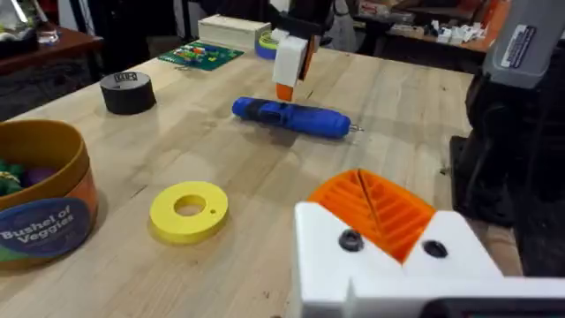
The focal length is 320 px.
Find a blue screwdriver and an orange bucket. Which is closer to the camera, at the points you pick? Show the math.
Blue screwdriver: at (291, 117), depth ≈ 53.2 cm
Orange bucket: at (48, 220), depth ≈ 29.0 cm
Comparison: 29.0 < 53.2
Closer to the camera: orange bucket
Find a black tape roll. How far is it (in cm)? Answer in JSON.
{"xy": [126, 91], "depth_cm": 55.4}
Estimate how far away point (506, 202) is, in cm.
41.0
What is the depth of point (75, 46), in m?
1.17
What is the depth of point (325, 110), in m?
0.53
